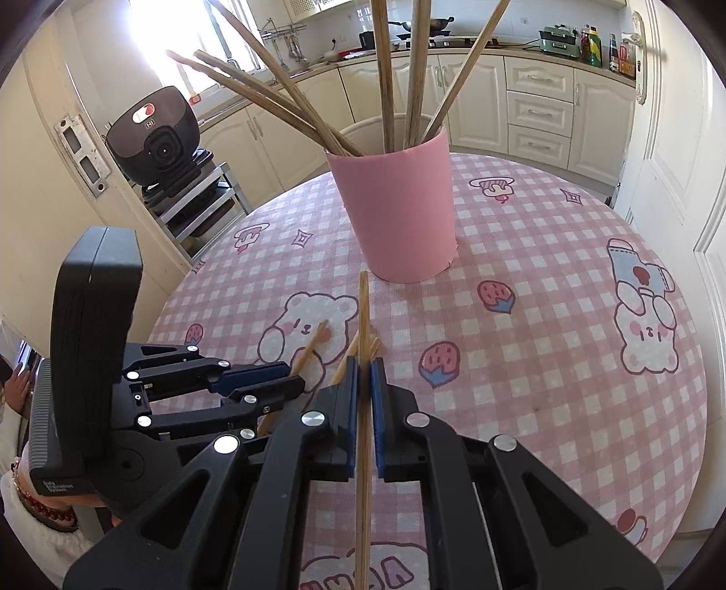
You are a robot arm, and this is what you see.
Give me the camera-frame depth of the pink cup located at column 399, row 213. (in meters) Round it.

0.16 m

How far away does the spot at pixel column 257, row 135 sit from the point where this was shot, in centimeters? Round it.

136 cm

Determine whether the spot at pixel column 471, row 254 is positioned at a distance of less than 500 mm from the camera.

yes

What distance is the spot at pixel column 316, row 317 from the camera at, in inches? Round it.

9 in

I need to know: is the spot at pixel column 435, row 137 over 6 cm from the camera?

yes

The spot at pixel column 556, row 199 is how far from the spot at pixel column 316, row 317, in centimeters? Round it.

27 cm

